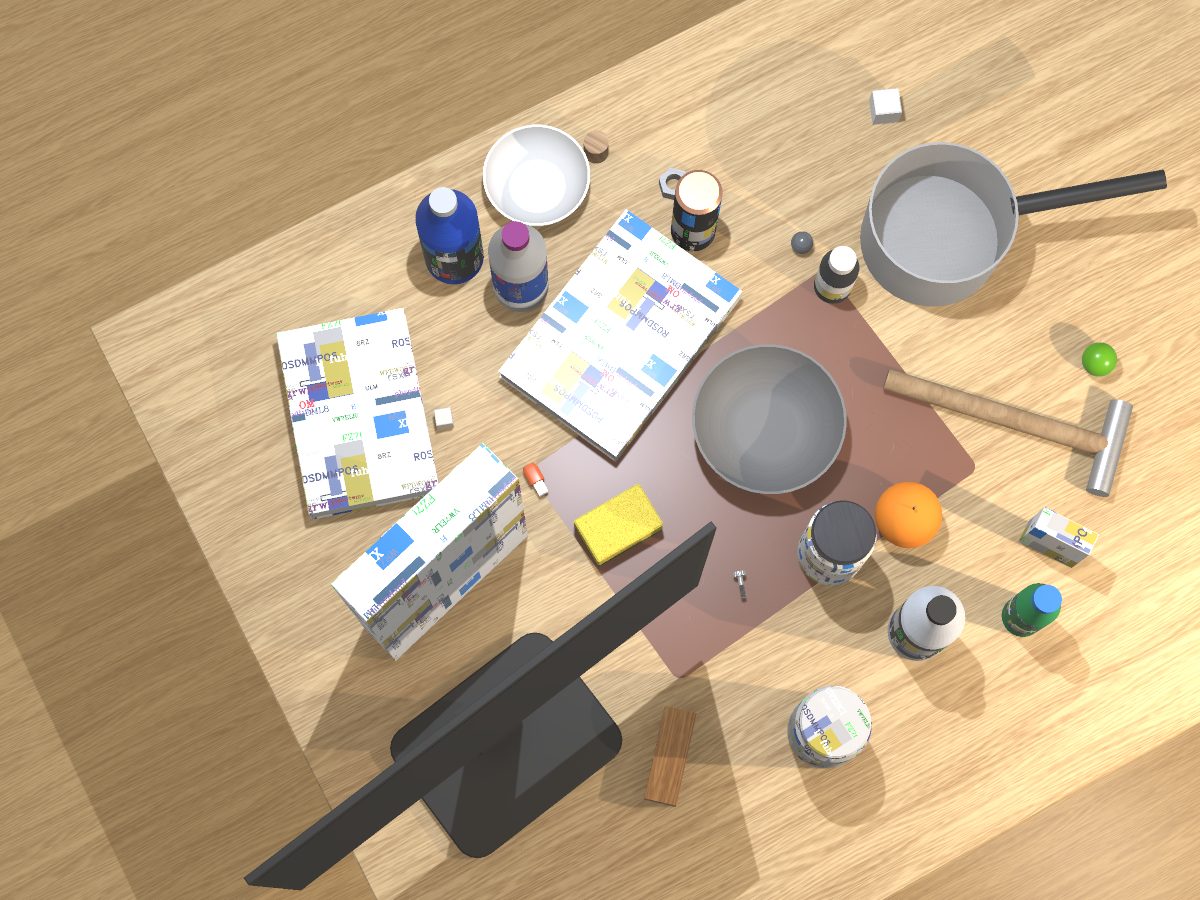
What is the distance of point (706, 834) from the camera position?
7.125 ft

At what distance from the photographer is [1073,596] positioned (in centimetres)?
223.5

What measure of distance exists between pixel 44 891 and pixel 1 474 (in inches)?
25.59

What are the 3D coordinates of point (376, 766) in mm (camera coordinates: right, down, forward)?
(-248, 351, 2187)

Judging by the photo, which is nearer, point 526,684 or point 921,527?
point 526,684

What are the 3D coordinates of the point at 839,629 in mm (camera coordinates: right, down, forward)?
(270, 203, 2225)

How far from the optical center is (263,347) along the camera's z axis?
90.48 inches

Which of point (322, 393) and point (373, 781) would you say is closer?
point (373, 781)

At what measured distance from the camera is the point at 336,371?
2260 millimetres

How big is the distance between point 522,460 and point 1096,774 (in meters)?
0.73

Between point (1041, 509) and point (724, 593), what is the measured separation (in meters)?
0.36

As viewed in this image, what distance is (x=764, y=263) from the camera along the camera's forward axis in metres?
2.33

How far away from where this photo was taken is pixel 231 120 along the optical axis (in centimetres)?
324.4

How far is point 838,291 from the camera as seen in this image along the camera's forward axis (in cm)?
226.8

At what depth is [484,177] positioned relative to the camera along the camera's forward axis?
90.75 inches

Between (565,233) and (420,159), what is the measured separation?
0.96m

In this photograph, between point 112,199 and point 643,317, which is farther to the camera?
point 112,199
